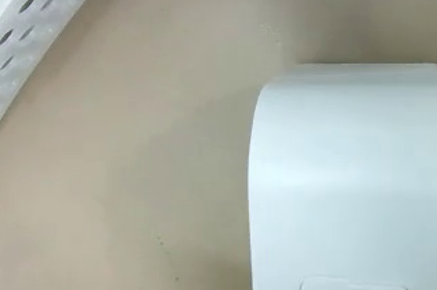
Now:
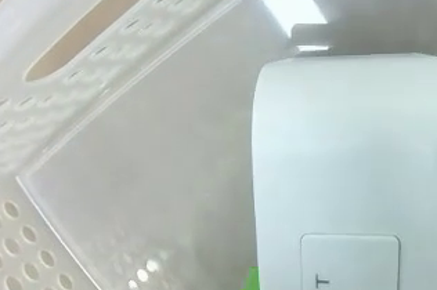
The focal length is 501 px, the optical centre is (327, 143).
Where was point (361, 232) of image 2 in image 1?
moved
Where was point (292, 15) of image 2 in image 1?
out of view
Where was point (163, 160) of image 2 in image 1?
out of view
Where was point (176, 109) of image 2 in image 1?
out of view
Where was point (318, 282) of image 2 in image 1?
moved
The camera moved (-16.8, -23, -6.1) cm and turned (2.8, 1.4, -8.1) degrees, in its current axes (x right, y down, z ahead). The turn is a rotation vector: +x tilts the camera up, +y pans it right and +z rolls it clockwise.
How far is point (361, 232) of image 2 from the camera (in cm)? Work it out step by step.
In image 1: it moved, so can't triangulate
Depth ~ 10.0 cm
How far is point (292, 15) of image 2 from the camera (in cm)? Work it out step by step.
In image 1: out of view, so can't triangulate
Depth ~ 17.2 cm
